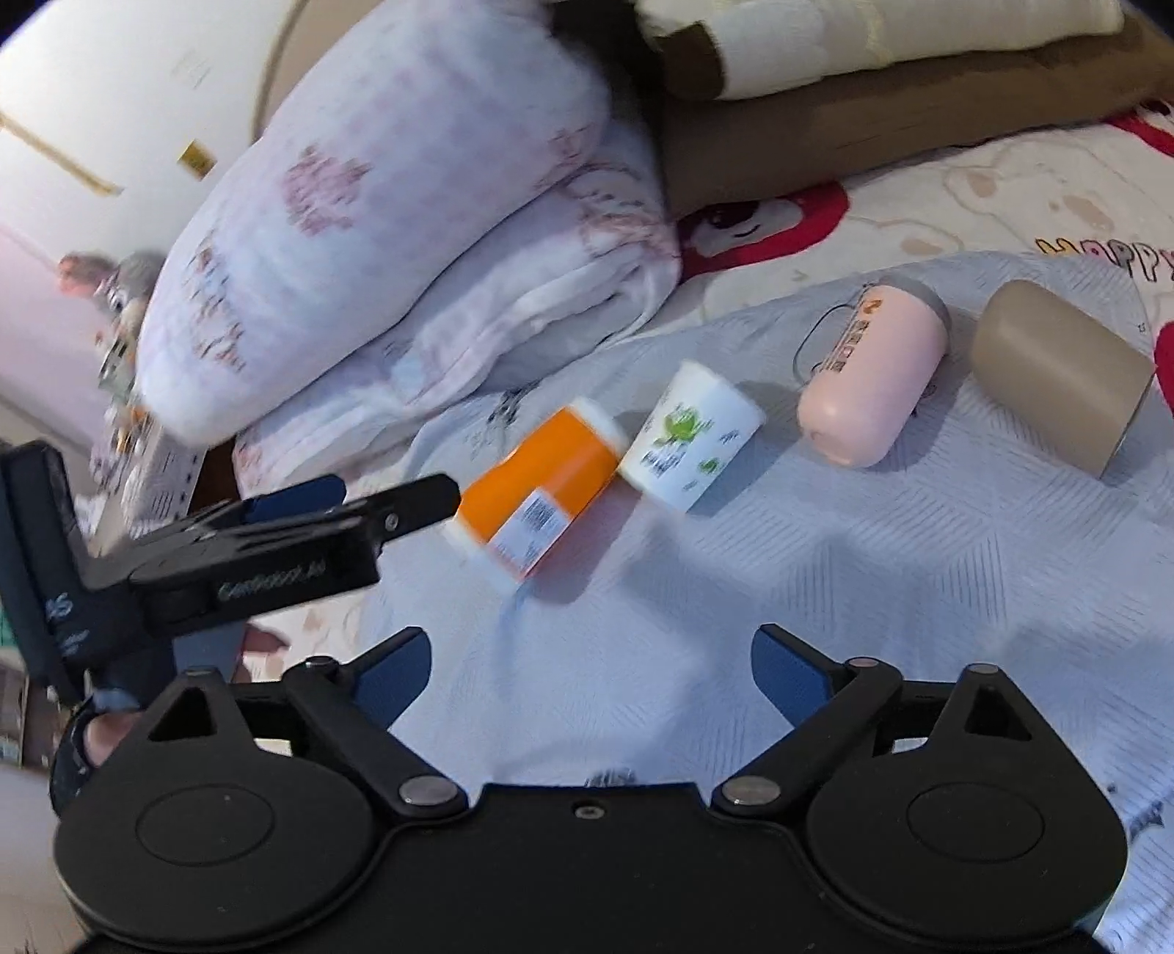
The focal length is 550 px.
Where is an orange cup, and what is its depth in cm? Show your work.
Pixel: (523, 505)
Opposite edges: (475, 557), (603, 411)
Apparent size = sqrt((603 - 475)^2 + (557 - 411)^2) = 194 px
Physical size ≈ 12.8 cm
Distance from the camera = focal length * physical size / apparent size = 550 * 12.8 / 194 = 36.3 cm
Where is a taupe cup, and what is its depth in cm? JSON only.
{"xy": [1049, 362], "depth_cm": 19.7}
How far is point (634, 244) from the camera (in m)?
0.405
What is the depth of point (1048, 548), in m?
0.216
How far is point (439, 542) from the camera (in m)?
0.481
